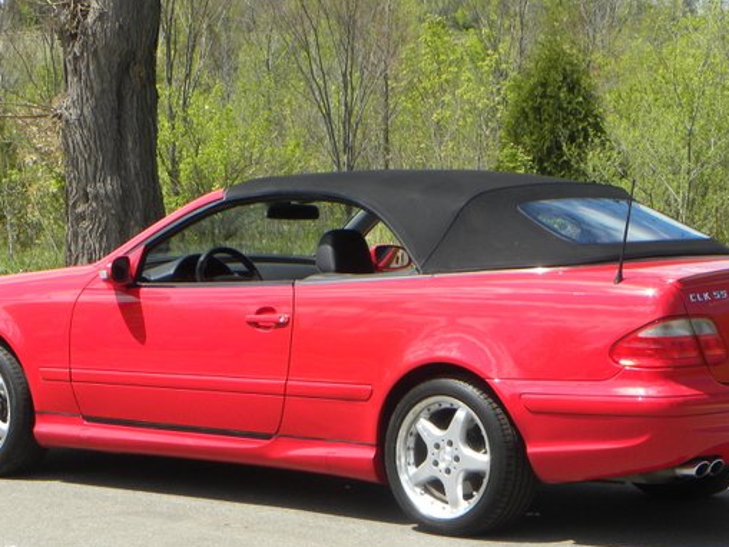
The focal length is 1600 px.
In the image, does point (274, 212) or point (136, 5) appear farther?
point (136, 5)

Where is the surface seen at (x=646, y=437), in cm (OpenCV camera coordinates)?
(107, 62, 607)

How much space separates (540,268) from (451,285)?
378 millimetres

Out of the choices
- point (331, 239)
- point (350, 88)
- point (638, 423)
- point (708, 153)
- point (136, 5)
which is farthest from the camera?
point (350, 88)

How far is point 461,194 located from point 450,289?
21.7 inches

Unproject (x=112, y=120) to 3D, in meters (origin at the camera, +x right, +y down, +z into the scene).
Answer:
(-2.12, -1.28, 13.50)

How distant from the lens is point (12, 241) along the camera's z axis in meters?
27.8

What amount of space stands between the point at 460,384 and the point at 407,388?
0.35m

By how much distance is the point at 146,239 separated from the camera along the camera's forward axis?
7.76 m

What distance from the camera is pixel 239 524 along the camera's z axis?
693 centimetres

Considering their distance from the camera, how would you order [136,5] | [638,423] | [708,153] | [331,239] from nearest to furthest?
1. [638,423]
2. [331,239]
3. [136,5]
4. [708,153]

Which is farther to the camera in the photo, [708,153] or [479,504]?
[708,153]

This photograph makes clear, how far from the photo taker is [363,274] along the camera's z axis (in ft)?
23.4

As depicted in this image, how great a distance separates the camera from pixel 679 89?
26232mm

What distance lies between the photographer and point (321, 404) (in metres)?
6.95

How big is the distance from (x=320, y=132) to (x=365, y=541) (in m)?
39.2

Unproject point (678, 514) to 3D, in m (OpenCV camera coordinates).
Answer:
(1.42, 1.09, 7.20)

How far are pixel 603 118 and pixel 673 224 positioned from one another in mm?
21648

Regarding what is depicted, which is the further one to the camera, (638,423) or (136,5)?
(136,5)

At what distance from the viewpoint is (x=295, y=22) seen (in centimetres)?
4241

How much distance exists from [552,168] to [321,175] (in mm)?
21348

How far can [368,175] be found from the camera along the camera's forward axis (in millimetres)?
7361

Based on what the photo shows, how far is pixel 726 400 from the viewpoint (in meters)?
6.15
